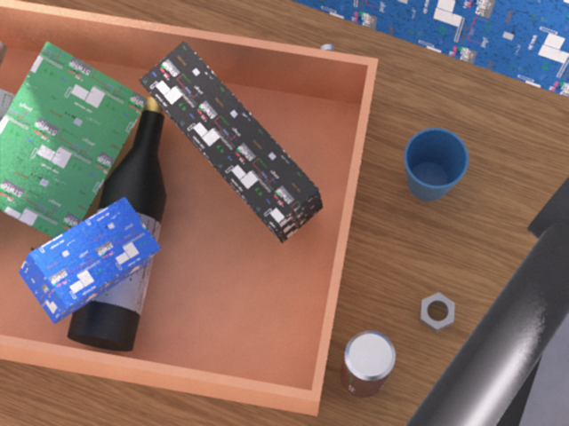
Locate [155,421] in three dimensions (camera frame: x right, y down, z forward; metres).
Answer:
(-0.149, 0.239, 1.288)

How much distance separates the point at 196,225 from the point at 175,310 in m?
0.11

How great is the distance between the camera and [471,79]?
141.2 centimetres

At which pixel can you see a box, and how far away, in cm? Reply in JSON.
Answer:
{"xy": [233, 141], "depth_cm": 118.3}

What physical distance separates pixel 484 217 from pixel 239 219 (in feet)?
0.97

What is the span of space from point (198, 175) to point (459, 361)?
55.3cm

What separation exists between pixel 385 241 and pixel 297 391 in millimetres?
255

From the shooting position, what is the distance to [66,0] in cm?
145.0

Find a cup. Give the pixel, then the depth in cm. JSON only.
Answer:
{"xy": [434, 162], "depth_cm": 137.4}

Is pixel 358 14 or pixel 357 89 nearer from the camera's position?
pixel 357 89

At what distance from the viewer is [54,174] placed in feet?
4.22

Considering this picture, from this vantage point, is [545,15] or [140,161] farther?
[545,15]

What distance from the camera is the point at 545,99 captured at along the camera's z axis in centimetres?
140.3

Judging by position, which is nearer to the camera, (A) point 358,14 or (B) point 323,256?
(B) point 323,256

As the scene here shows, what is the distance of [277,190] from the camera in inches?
46.20

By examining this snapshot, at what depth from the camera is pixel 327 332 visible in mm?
1195

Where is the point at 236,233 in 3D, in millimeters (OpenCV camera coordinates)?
(-58, 25, 1351)

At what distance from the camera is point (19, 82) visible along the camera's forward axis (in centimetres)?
141.3

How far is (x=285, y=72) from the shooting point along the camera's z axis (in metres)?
1.35
